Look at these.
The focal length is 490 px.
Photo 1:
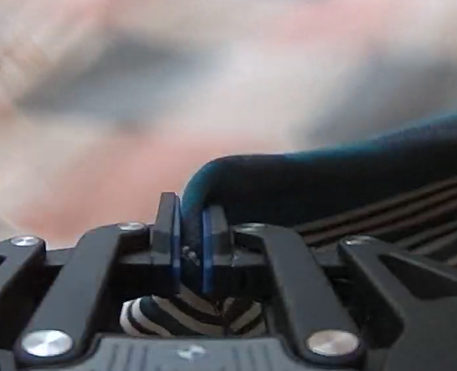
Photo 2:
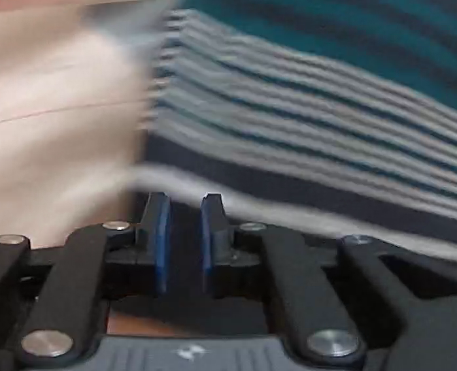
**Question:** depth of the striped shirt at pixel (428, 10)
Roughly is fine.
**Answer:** In camera coordinates, the striped shirt at pixel (428, 10) has a depth of 27 centimetres.

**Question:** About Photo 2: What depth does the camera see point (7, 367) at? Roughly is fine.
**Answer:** Point (7, 367) has a depth from the camera of 6 centimetres.

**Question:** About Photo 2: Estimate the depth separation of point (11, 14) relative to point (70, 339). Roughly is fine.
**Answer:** The range offset of point (11, 14) beyond point (70, 339) is 15 centimetres.

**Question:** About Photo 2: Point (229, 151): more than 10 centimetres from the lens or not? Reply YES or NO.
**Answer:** YES.

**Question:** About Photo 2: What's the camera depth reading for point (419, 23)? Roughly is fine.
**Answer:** The image puts point (419, 23) at a depth of 27 centimetres.

